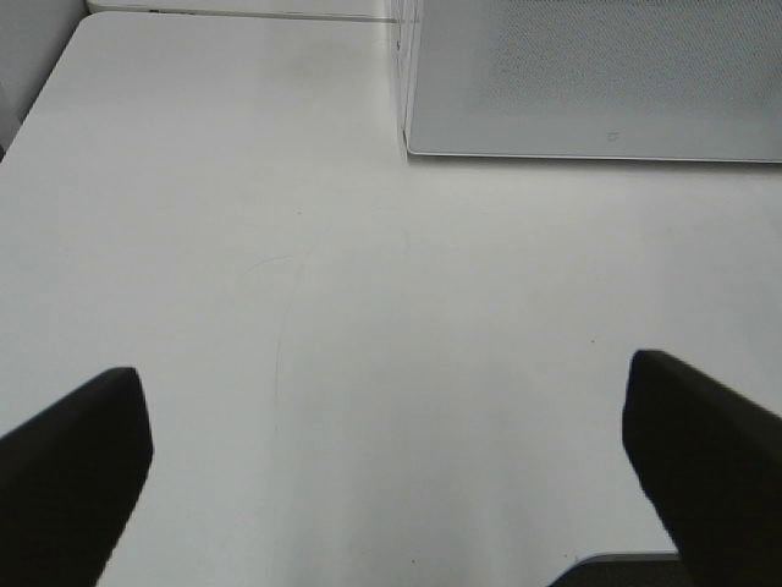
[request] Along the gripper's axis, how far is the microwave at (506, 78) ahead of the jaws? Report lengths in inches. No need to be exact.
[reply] 15 in
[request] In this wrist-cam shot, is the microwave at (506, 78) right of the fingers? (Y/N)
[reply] Y
